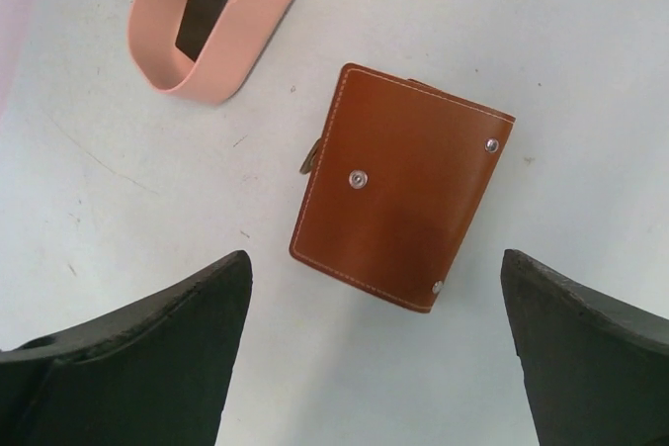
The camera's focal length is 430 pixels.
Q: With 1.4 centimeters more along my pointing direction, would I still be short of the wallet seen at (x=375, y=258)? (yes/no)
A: Yes
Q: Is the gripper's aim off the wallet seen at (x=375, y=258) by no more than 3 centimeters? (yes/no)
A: No
